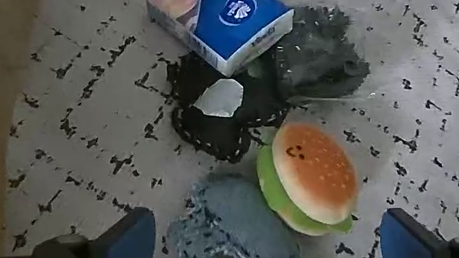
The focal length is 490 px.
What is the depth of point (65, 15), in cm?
26.2
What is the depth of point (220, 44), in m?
0.247
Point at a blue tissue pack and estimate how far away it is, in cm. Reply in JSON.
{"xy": [226, 17], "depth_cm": 25.4}
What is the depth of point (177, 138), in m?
0.247
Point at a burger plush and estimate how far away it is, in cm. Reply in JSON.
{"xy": [309, 182], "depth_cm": 21.8}
